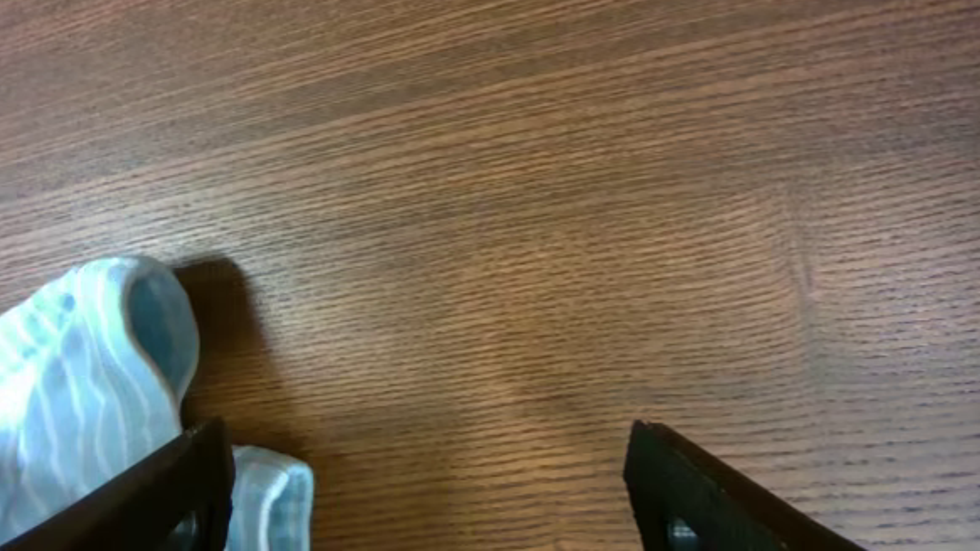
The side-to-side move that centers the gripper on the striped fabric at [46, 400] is 13 centimetres to the left.
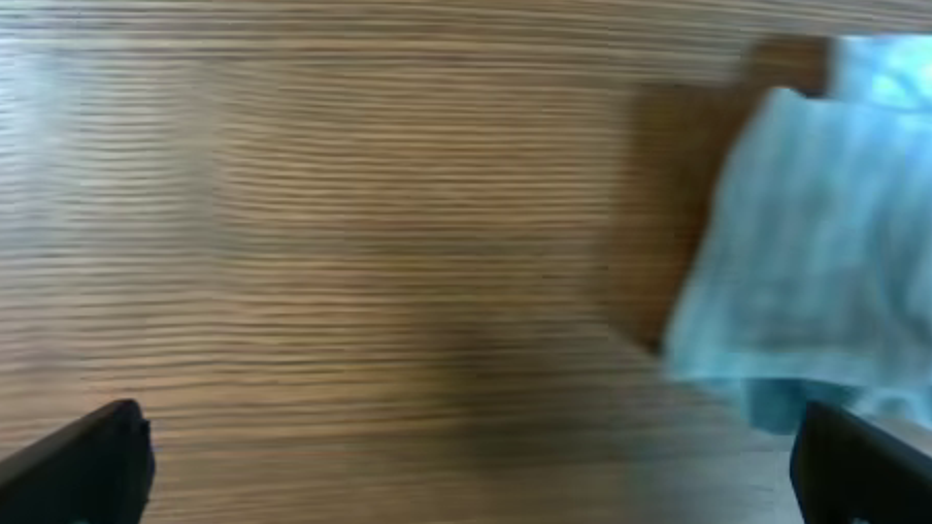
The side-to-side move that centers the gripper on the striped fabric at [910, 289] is 12 centimetres to the right.
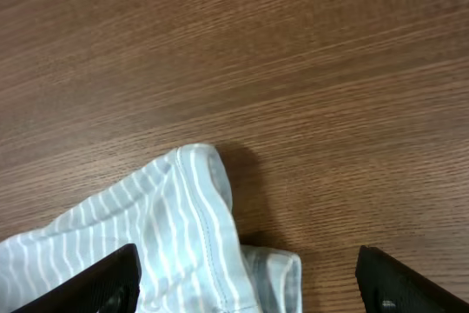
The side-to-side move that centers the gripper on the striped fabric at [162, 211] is 6 centimetres to the left.
